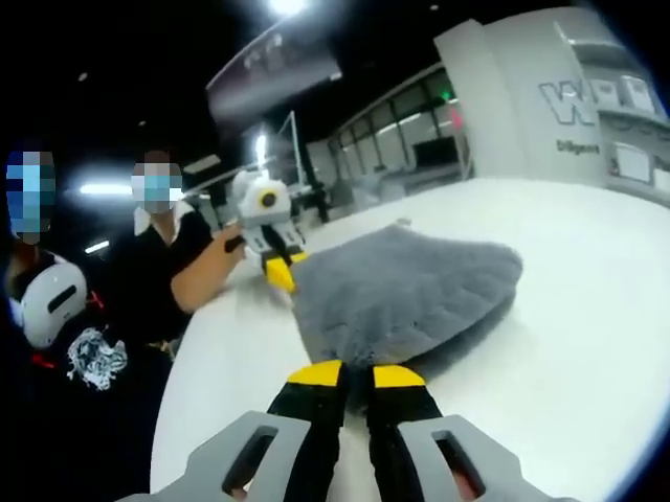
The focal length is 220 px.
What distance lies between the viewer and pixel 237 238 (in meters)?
0.325

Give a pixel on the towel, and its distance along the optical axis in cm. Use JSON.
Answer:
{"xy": [402, 289], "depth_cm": 13.7}

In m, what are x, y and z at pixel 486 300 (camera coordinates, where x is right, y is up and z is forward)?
(0.087, -0.026, 0.118)

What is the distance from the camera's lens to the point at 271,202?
308mm

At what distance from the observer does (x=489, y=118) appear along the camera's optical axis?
175.6cm

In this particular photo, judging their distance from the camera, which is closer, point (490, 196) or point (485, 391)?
point (485, 391)

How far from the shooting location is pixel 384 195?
2350 millimetres

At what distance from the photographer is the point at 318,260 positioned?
23.6 cm

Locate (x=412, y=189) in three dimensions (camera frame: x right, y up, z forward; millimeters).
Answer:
(684, 731, 2177)

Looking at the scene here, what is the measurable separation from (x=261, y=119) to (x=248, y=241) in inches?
23.01

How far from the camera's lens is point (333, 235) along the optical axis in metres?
0.560

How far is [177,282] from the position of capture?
0.350 metres

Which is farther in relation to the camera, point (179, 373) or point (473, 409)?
point (179, 373)

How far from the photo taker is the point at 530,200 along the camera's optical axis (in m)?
0.426

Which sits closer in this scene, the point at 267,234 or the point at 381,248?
the point at 381,248

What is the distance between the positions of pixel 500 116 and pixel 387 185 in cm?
162.1

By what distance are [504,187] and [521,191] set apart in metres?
0.113

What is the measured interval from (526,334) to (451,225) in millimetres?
309
